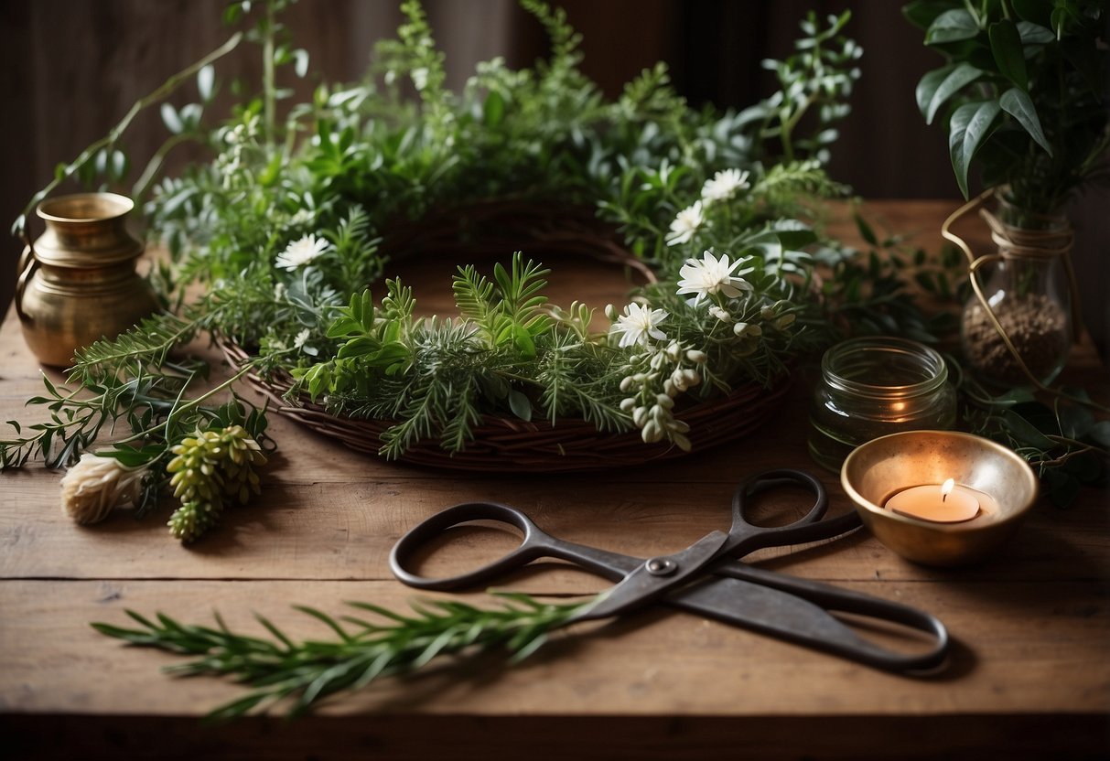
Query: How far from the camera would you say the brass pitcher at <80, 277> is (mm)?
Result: 766 millimeters.
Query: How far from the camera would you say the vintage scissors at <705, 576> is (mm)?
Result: 639 millimeters.
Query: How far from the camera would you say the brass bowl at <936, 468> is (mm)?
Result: 677 millimeters.
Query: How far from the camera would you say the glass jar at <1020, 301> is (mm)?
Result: 780 millimeters.
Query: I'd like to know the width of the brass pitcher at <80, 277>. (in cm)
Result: 6.6 centimeters.
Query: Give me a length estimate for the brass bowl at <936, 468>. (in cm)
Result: 7.8 centimeters.
